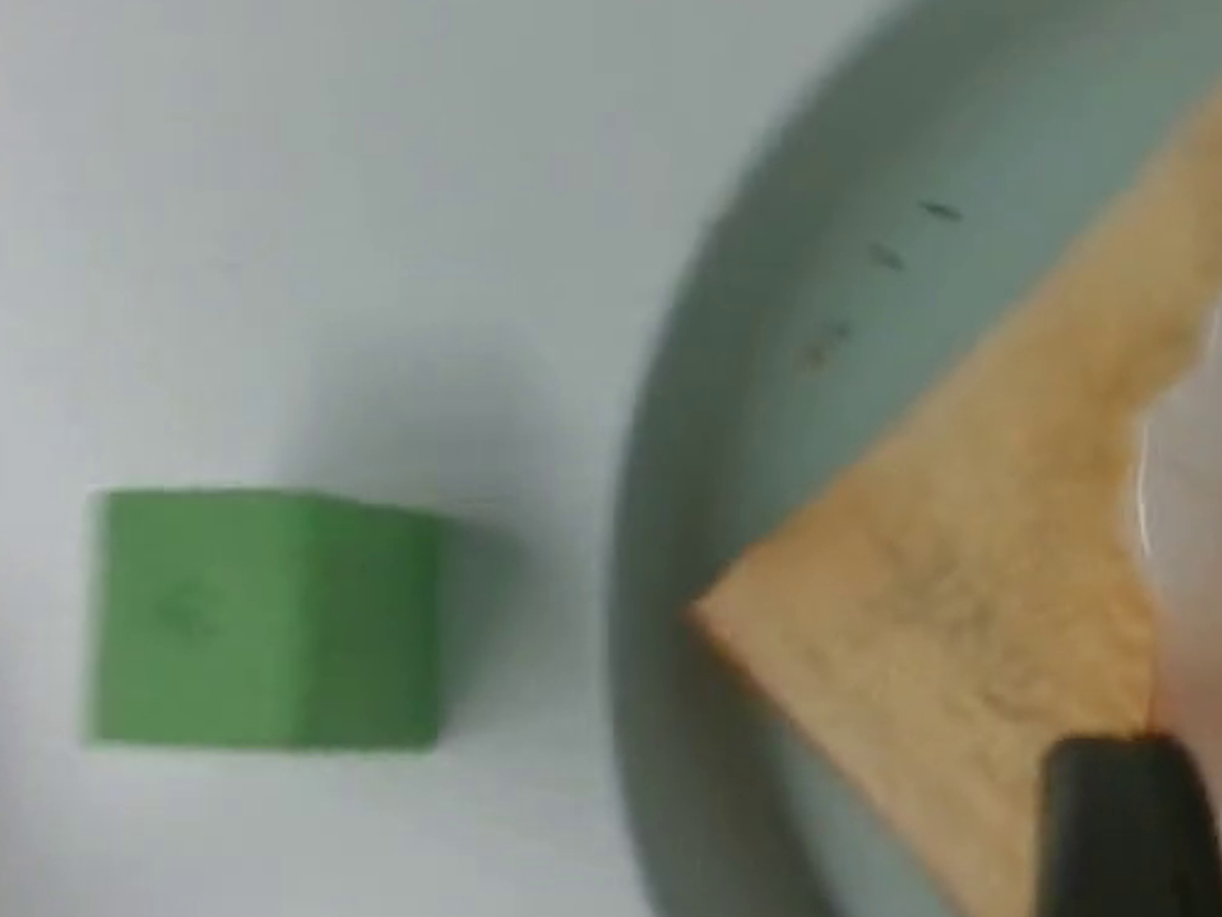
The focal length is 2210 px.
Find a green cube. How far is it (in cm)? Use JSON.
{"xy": [260, 588], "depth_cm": 29.2}
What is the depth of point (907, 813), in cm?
27.1
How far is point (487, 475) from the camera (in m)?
0.320
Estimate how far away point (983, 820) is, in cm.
26.7
